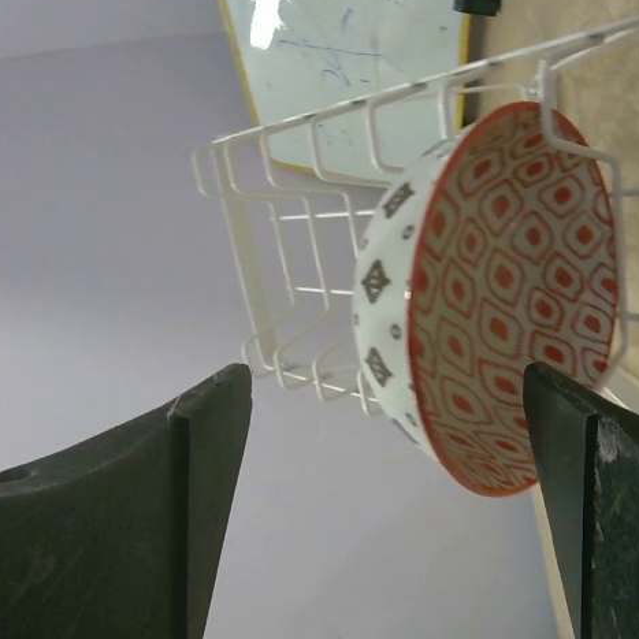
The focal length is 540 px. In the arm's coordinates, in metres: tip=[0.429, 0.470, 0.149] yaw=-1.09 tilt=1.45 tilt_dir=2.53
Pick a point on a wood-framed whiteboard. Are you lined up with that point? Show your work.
Wood-framed whiteboard: pixel (322, 44)
Going straight down, the gripper lands at: (386, 374)
Error right in the picture ≈ -0.303 m
Error up in the picture ≈ -0.239 m (measured parallel to the ground, though from here the point appears above the landing spot)
Picture right, in the arm's axes = (cos(yaw), sin(yaw)) = (cos(-1.09), sin(-1.09)) = (0.462, -0.887)
Picture up, in the arm's axes = (-sin(yaw), cos(yaw)) = (0.887, 0.462)
Move = error right × picture right + error up × picture up = -0.303 × (0.462, -0.887) + (-0.239) × (0.887, 0.462) = (-0.352, 0.158) m
Goal = tip + move = (0.429, 0.470) + (-0.352, 0.158) = (0.077, 0.628) m
Distance to move = √((-0.352)² + 0.158²) = 0.386 m
Lined up (within 0.02 m)? 0.386 ≥ 0.02, so no
